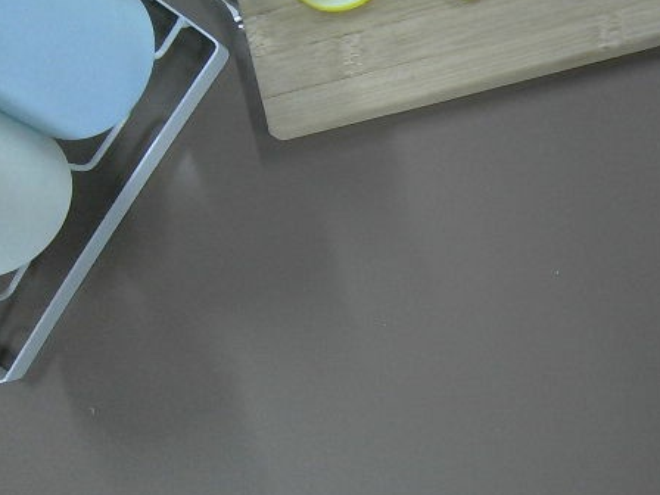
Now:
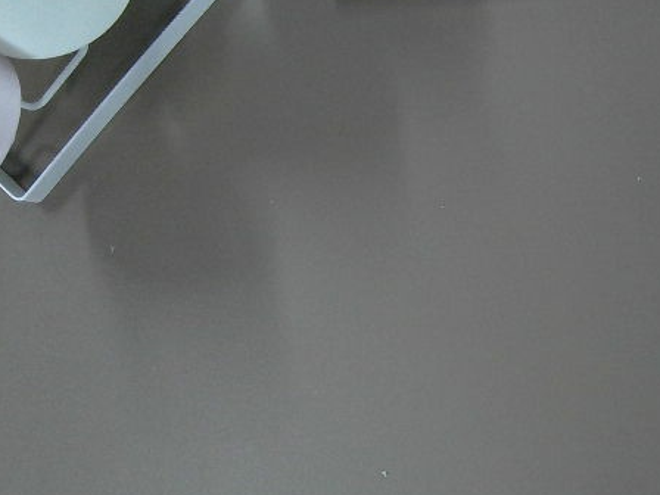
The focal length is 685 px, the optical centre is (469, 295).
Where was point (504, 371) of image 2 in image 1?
[466, 465]
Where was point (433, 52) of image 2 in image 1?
[354, 187]
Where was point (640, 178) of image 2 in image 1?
[558, 270]
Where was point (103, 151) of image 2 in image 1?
[72, 322]
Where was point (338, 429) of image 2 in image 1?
out of view
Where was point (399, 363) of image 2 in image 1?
[369, 472]
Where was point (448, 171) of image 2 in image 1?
[385, 291]
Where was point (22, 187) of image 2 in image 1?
[5, 368]
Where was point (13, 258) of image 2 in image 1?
[5, 432]
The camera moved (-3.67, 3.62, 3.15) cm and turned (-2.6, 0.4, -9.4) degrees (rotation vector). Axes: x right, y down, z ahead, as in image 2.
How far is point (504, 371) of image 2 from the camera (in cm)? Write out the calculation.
Match in image 1: (466, 465)
Lens distortion: small
With the camera's turn undone = (466, 465) rotated by (2.6, -0.4, 9.4) degrees = (436, 429)
Shift in x = 436 − 504 = -68 px
Pixels from centre = 436 − 469 = -33 px
Depth = (focal length × move right − pixels from centre × move ahead) ÷ shift = (685 × (-3.67) − (-33) × 3.15) ÷ (-68) = (-2513.95 − (-103.95)) ÷ (-68) = -2410 ÷ (-68) = 35.4 cm
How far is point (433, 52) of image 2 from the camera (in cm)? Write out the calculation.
Match in image 1: (354, 187)
Lens distortion: small
With the camera's turn undone = (354, 187) rotated by (2.6, -0.4, 9.4) degrees = (370, 137)
Shift in y = 137 − 52 = 85 px
Pixels from centre = 137 − 295 = -158 px
Depth = (focal length × move down − pixels from centre × move ahead) ÷ shift = (685 × 3.62 − (-158) × 3.15) ÷ 85 = (2479.7 − (-497.7)) ÷ 85 = 2977.4 ÷ 85 = 35.0 cm
